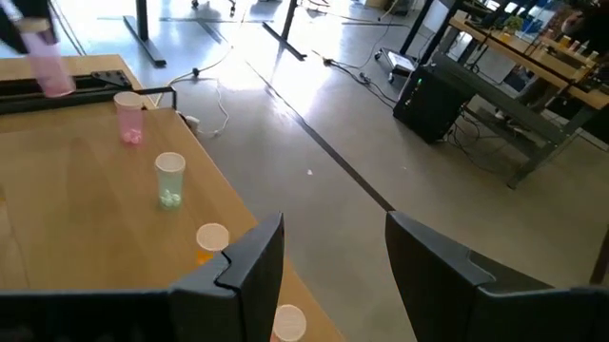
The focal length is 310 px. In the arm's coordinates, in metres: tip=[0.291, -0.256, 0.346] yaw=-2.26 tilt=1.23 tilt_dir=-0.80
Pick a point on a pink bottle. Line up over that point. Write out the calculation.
Pink bottle: at (49, 70)
Going straight down, the gripper lands: below the picture
Offset right in the picture: about -0.226 m
Offset up in the picture: about 0.193 m
Picture right, in the arm's axes = (cos(yaw), sin(yaw)) = (cos(-2.26), sin(-2.26)) = (-0.636, -0.772)
Picture up, in the arm's axes = (-sin(yaw), cos(yaw)) = (0.772, -0.636)
Move = offset right * picture right + offset up * picture up = -0.226 * (-0.636, -0.772) + 0.193 * (0.772, -0.636) = (0.293, 0.052) m
Goal = tip + move = (0.291, -0.256) + (0.293, 0.052) = (0.584, -0.204) m
Length of the move = sqrt(0.293^2 + 0.052^2) = 0.298 m
Lined up to begin with (within 0.02 m)? 0.298 >= 0.02, so no
